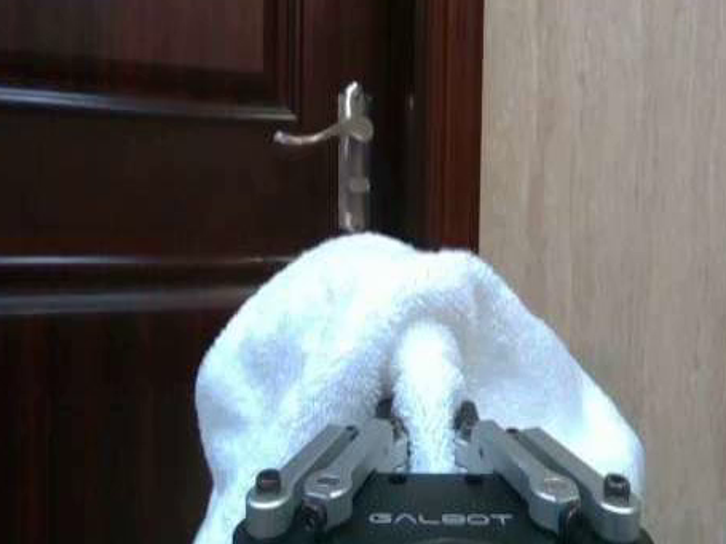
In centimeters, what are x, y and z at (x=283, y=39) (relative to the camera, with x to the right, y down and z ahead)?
(-9.8, -21.8, 65.0)

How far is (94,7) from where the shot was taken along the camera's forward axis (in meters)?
0.604

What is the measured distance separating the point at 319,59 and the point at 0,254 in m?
0.398

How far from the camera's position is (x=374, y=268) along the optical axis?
0.222 m

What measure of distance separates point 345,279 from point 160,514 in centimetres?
55.0

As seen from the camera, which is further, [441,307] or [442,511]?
[441,307]

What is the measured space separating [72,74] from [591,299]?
0.656m

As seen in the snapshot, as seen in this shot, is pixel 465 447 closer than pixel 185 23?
Yes

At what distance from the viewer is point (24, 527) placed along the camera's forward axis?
0.641m

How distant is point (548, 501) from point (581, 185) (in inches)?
23.10

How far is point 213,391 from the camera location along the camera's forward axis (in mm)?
257

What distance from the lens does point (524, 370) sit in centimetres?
22.4

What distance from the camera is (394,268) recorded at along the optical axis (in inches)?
8.35

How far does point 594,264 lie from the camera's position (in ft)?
2.169

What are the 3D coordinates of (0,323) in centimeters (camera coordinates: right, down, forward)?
(-40.2, 4.2, 61.2)

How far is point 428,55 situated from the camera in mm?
583

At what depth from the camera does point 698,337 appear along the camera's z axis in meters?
0.711

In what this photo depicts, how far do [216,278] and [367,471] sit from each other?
0.540m

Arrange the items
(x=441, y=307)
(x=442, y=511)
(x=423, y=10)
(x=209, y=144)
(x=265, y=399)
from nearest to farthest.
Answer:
(x=442, y=511), (x=441, y=307), (x=265, y=399), (x=423, y=10), (x=209, y=144)

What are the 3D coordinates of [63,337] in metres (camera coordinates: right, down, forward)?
(-0.343, 0.056, 0.628)

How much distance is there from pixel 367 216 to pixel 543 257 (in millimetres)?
227

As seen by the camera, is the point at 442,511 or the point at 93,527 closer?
the point at 442,511

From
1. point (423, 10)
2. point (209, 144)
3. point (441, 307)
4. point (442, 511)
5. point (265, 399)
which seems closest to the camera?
point (442, 511)
